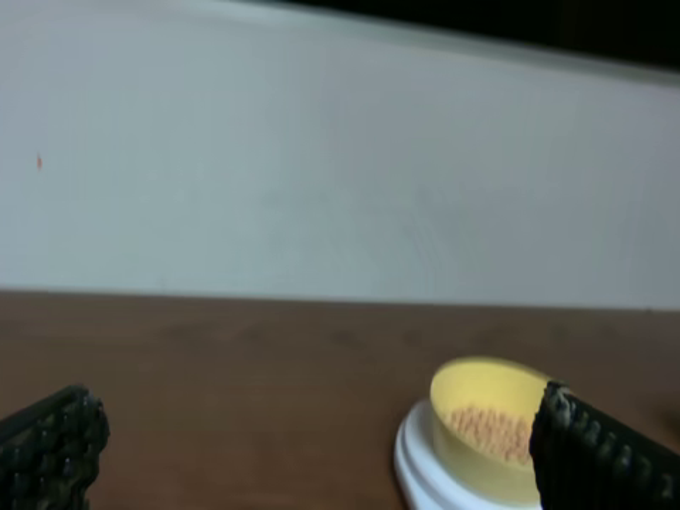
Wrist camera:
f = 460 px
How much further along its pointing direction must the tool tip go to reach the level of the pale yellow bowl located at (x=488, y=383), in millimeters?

~234 millimeters

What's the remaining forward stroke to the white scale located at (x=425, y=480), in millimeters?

~151 millimeters

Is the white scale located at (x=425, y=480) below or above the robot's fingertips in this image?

below

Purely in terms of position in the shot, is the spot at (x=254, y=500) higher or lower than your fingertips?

lower

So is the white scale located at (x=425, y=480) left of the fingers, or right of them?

right

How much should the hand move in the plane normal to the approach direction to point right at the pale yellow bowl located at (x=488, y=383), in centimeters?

right by 14.0 centimeters, down by 19.8 centimeters

